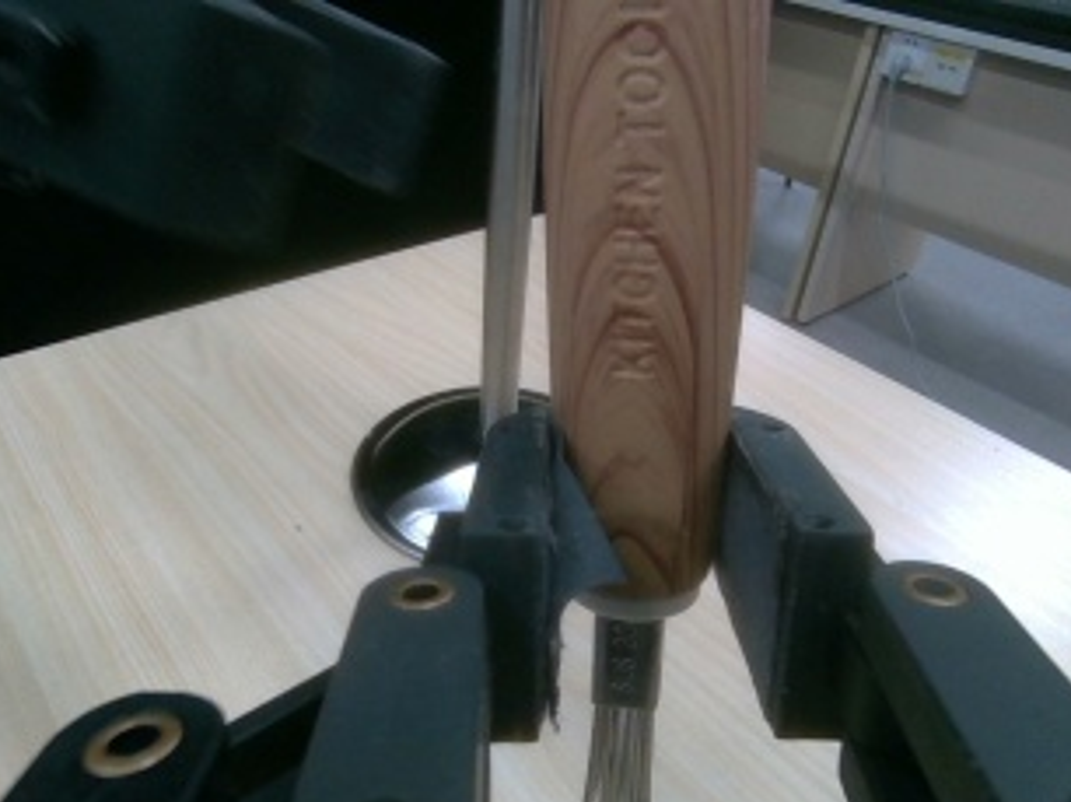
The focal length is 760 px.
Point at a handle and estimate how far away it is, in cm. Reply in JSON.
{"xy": [649, 264], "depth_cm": 7.3}
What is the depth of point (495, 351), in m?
0.36
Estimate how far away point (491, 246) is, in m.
0.33
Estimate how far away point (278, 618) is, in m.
0.32
